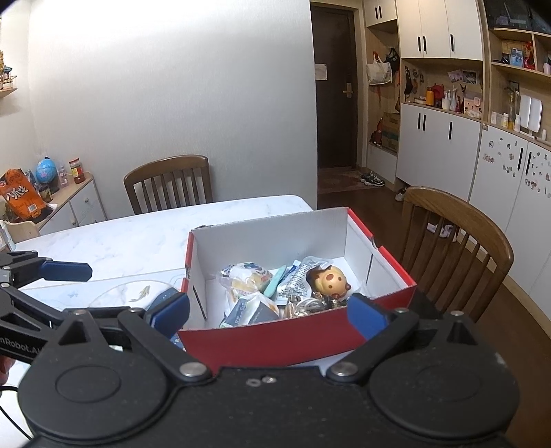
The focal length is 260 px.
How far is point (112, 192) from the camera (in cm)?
126.0
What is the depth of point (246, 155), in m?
1.322
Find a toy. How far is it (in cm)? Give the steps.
Position in the image: (330, 280)
Edge pixels: (317, 290), (344, 275)
Span in the image = √((344 − 317)² + (290 − 275)²) = 31 px
True span ≈ 4.8 cm
Depth = focal length × true span ÷ span in the image = 260 × 4.8 ÷ 31 = 40.3 cm
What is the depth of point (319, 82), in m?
2.577
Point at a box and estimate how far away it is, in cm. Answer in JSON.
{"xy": [333, 234], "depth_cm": 46.2}
